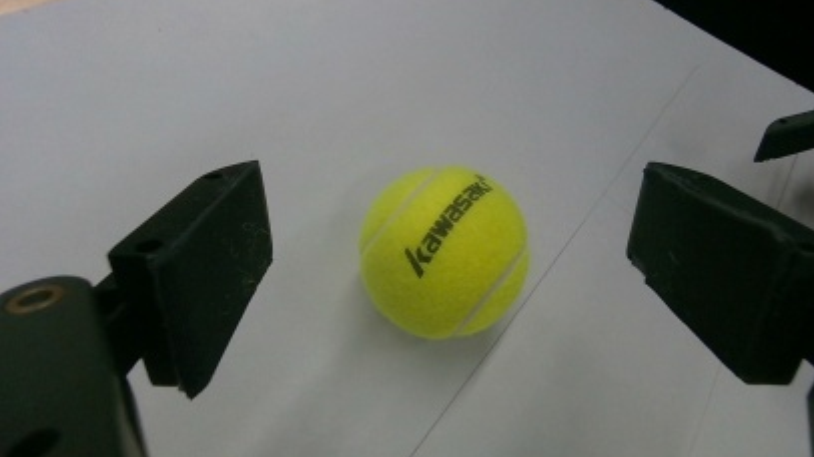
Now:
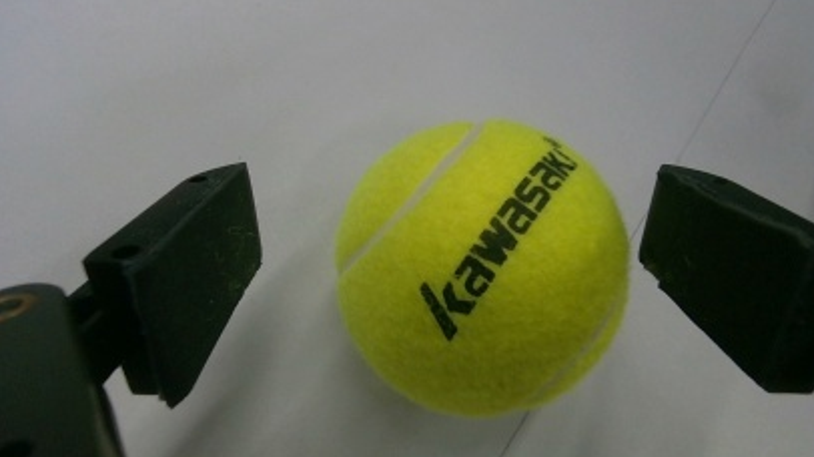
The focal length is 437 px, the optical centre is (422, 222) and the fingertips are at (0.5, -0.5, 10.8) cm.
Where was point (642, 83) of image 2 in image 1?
[577, 141]
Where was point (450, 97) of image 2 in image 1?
[432, 154]
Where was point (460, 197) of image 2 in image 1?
[424, 204]
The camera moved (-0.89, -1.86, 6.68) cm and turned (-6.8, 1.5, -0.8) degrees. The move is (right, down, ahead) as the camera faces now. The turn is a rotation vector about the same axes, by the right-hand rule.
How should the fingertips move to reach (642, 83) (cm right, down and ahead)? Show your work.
Same point in image 1: (577, 141)
Lens distortion: small
With the camera's turn undone = (577, 141) rotated by (6.8, -1.5, 0.8) degrees = (570, 89)
Disparity in x = 570 − 642 = -72 px
Pixels from centre = 570 − 422 = 148 px
Depth = (focal length × move right − pixels from centre × move ahead) / disparity = (437 × (-0.89) − 148 × 6.68) / (-72) = (-388.93 − 988.64) / (-72) = -1377.57 / (-72) = 19.1 cm
Right of the camera = (x − centre x) × depth / focal length = (642 − 422) × 19.1 / 437 = 9.6 cm
Down from the camera = (y − centre y) × depth / focal length = (83 − 222) × 19.1 / 437 = -6.1 cm
Offset = (right, down, depth) − fingertips = (9.6, -6.1, 19.1) − (0.5, -0.5, 10.8) = (9.1, -5.6, 8.3) cm
Between the fingers? no
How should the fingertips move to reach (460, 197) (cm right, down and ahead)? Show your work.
Same point in image 1: (424, 204)
Lens distortion: small
With the camera's turn undone = (424, 204) rotated by (6.8, -1.5, 0.8) degrees = (413, 151)
Disparity in x = 413 − 460 = -47 px
Pixels from centre = 413 − 422 = -9 px
Depth = (focal length × move right − pixels from centre × move ahead) / disparity = (437 × (-0.89) − (-9) × 6.68) / (-47) = (-388.93 − (-60.12)) / (-47) = -328.81 / (-47) = 7.0 cm
Right of the camera = (x − centre x) × depth / focal length = (460 − 422) × 7.0 / 437 = 0.6 cm
Down from the camera = (y − centre y) × depth / focal length = (197 − 222) × 7.0 / 437 = -0.4 cm
Offset = (right, down, depth) − fingertips = (0.6, -0.4, 7.0) − (0.5, -0.5, 10.8) = (0.1, 0.1, -3.8) cm
Between the fingers? maybe
